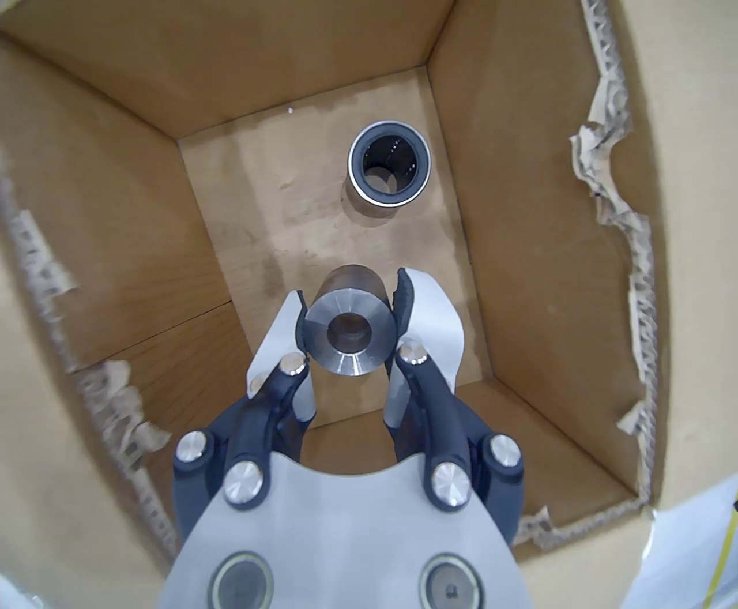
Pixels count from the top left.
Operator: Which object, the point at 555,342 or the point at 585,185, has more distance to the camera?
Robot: The point at 555,342
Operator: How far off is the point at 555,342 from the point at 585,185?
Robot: 95 millimeters
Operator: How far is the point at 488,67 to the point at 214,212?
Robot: 222 millimeters
